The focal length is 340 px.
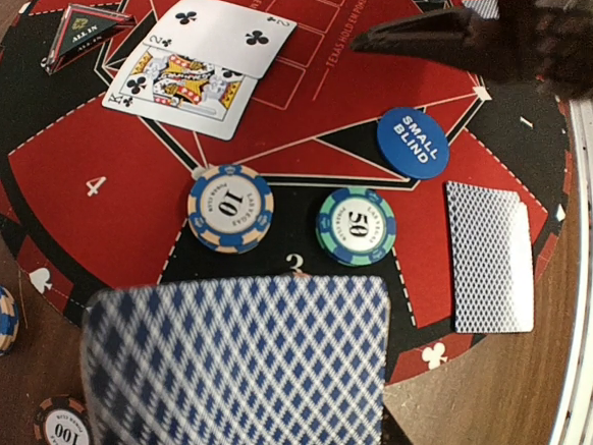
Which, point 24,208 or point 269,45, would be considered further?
point 269,45

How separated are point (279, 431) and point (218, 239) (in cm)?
10.8

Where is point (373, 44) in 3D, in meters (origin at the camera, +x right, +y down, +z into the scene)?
(0.037, -0.086, 0.147)

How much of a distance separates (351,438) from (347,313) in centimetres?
2.7

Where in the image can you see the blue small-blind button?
(412, 143)

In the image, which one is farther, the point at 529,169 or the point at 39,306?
the point at 529,169

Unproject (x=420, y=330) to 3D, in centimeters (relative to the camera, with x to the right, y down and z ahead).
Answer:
(6.5, 5.6, 16.6)

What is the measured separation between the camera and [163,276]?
0.155 meters

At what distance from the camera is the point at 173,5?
20.2cm

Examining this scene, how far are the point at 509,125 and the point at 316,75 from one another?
0.488ft

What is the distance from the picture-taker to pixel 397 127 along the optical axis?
19.3cm

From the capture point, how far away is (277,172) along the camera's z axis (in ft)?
0.583

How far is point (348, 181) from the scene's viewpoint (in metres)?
0.182

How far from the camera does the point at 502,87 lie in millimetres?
227

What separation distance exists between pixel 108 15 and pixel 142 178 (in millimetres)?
133

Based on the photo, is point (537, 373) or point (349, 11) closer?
point (537, 373)

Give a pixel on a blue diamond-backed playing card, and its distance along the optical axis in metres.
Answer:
(236, 378), 0.047 metres

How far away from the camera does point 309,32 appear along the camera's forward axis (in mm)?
209

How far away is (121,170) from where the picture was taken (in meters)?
0.166
